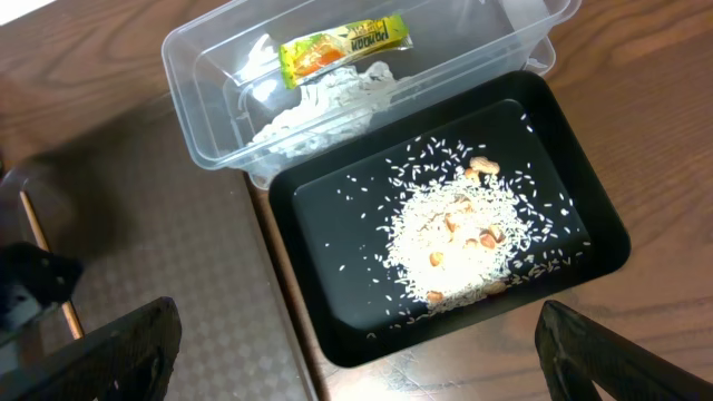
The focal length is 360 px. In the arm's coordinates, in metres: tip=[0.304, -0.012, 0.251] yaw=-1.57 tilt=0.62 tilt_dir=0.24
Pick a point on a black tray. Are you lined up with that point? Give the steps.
Black tray: pixel (491, 116)
Going straight down, the gripper lands at: (399, 281)
Gap right in the image ≈ 0.092 m
Gap up in the image ≈ 0.160 m
Image right, in the arm's axes = (cos(yaw), sin(yaw)) = (cos(-1.57), sin(-1.57)) = (0.001, -1.000)
Image up, in the arm's axes = (-sin(yaw), cos(yaw)) = (1.000, 0.001)
Move = gap right × image right + gap up × image up = 0.092 × (0.001, -1.000) + 0.160 × (1.000, 0.001) = (0.160, -0.092) m
Target = tip + move = (0.304, -0.012) + (0.160, -0.092) = (0.464, -0.104) m
Distance to move = √(0.160² + (-0.092)²) = 0.185 m
Lined up (within 0.02 m)? 0.185 ≥ 0.02, so no
